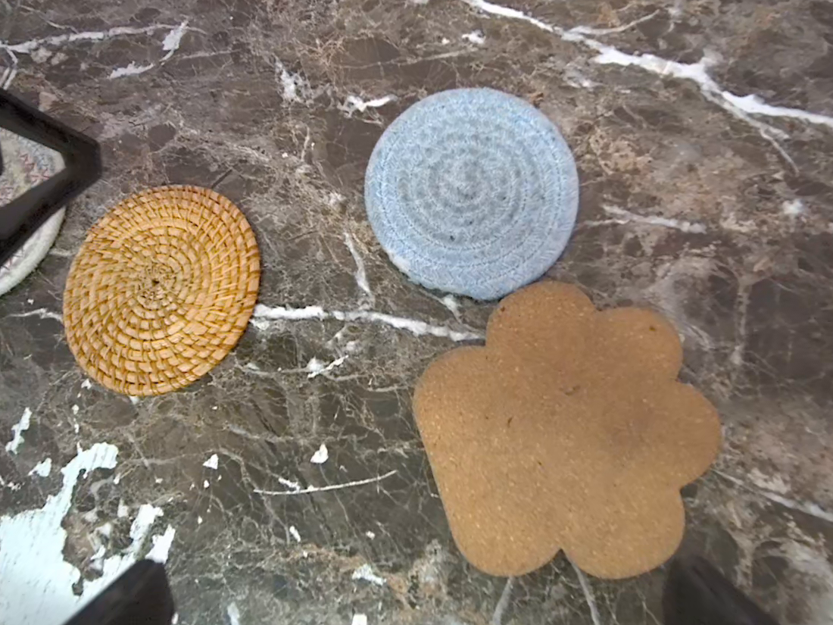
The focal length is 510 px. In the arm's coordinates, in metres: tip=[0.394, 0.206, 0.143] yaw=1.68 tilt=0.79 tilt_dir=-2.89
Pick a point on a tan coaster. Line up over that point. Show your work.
Tan coaster: pixel (567, 435)
Where the gripper would land: (449, 521)
Gap right in the image ≈ 0.052 m
Gap up in the image ≈ 0.033 m
Image right, in the arm's axes = (cos(yaw), sin(yaw)) = (cos(1.68), sin(1.68)) = (-0.109, 0.994)
Image up, in the arm's axes = (-sin(yaw), cos(yaw)) = (-0.994, -0.109)
Move = gap right * image right + gap up * image up = 0.052 * (-0.109, 0.994) + 0.033 * (-0.994, -0.109) = (-0.038, 0.048) m
New position = tip + move = (0.394, 0.206) + (-0.038, 0.048) = (0.356, 0.254) m
Length of the move = sqrt((-0.038)^2 + 0.048^2) = 0.061 m
Lined up to begin with (within 0.02 m)? 0.061 >= 0.02, so no
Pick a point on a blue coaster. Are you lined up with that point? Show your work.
Blue coaster: pixel (472, 185)
Where the gripper would land: (449, 521)
Gap right in the image ≈ 0.015 m
Gap up in the image ≈ 0.146 m
Image right, in the arm's axes = (cos(yaw), sin(yaw)) = (cos(1.68), sin(1.68)) = (-0.109, 0.994)
Image up, in the arm's axes = (-sin(yaw), cos(yaw)) = (-0.994, -0.109)
Move = gap right * image right + gap up * image up = 0.015 * (-0.109, 0.994) + 0.146 * (-0.994, -0.109) = (-0.147, -0.001) m
New position = tip + move = (0.394, 0.206) + (-0.147, -0.001) = (0.247, 0.205) m
Length of the move = sqrt((-0.147)^2 + (-0.001)^2) = 0.147 m
Lined up (within 0.02 m)? 0.147 >= 0.02, so no
